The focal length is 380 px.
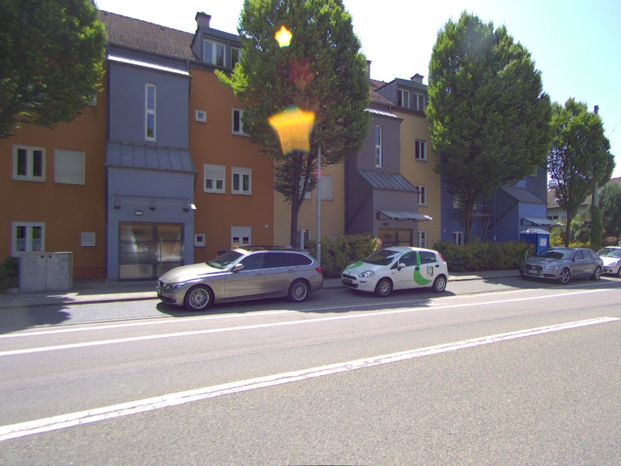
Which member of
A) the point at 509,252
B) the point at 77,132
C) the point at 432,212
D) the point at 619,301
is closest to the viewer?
the point at 619,301

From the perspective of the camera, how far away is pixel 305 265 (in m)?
11.1

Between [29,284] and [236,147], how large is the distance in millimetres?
9899

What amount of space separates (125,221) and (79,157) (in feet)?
12.6

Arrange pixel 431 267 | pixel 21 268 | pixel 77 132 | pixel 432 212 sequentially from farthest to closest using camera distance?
1. pixel 432 212
2. pixel 77 132
3. pixel 431 267
4. pixel 21 268

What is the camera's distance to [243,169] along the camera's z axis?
60.4 ft

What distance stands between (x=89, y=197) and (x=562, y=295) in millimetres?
17008

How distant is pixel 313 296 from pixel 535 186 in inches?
982

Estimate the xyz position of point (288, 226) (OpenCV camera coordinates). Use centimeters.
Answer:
(-94, -24, 1658)

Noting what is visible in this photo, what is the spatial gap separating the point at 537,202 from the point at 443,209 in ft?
21.7

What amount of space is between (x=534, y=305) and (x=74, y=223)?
16004mm

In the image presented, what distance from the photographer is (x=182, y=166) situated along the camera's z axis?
48.4 feet

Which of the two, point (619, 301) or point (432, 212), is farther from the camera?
point (432, 212)

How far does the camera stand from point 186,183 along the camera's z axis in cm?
1477

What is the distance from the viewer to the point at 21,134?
14.7 meters

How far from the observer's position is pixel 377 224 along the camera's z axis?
18722 mm

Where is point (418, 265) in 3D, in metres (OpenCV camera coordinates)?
(3.66, 1.06, 12.76)

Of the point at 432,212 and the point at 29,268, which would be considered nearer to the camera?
the point at 29,268

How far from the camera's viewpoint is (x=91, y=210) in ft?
51.2

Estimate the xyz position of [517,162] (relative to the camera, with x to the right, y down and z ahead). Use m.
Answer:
(10.80, -3.52, 19.36)

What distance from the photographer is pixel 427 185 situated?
23.6 m

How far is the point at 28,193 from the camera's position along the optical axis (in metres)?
14.7
